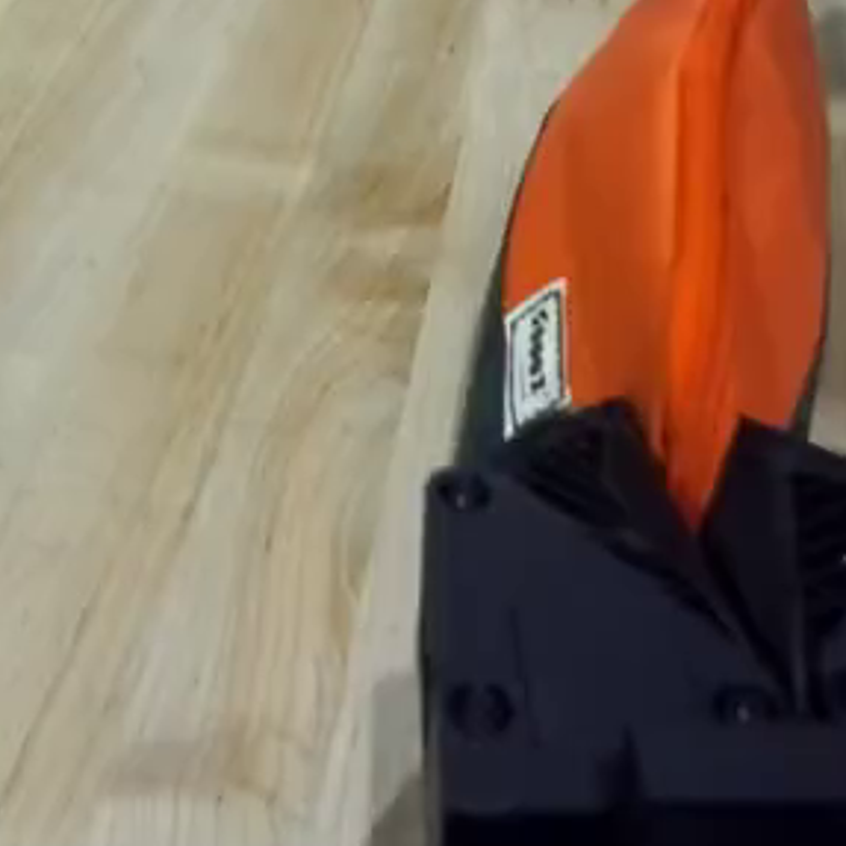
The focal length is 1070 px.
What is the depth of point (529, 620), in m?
0.14
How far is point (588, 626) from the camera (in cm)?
13.9
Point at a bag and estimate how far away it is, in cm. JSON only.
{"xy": [688, 193], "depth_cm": 19.3}
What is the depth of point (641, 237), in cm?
19.5
